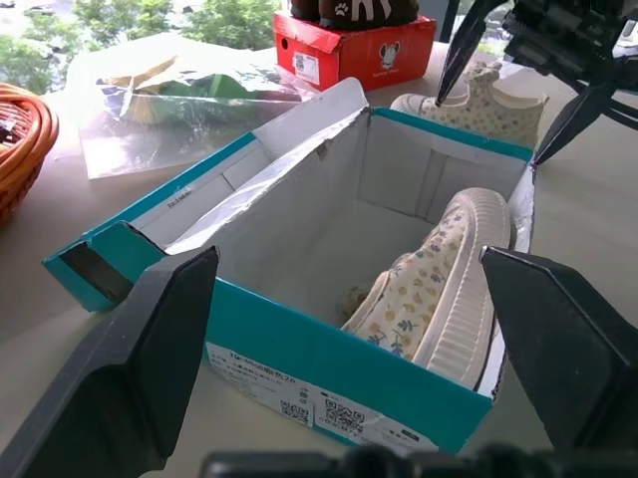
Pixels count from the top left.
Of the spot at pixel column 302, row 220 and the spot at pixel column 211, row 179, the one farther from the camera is the spot at pixel column 211, row 179.
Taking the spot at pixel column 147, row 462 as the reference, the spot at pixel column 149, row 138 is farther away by 10.6 inches.
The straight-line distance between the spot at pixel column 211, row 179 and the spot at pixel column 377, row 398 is 8.7 inches.
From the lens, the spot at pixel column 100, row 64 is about 13.5 inches away.
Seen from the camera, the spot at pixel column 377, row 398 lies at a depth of 6.4 inches.
